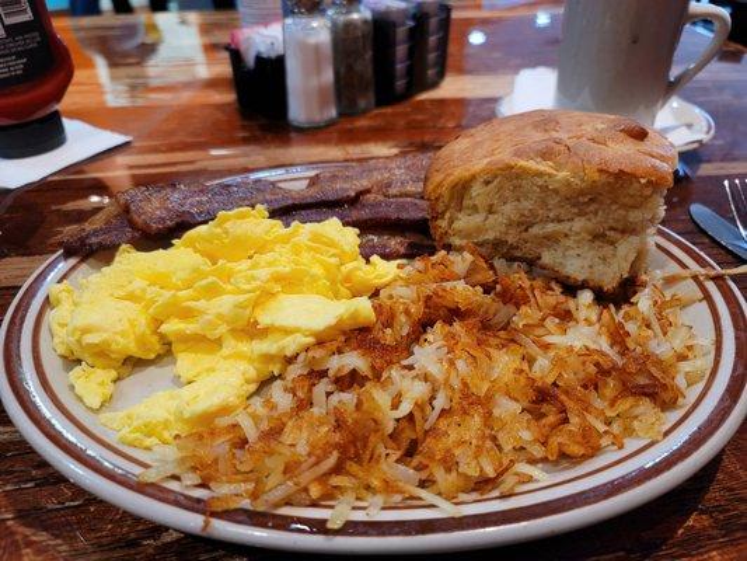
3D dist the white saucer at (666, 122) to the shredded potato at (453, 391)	30.2 cm
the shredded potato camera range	35.3 cm
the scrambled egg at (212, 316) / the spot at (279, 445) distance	7.5 cm
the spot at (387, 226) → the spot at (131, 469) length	18.3 cm
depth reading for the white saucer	58.3 cm
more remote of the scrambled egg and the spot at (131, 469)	The scrambled egg
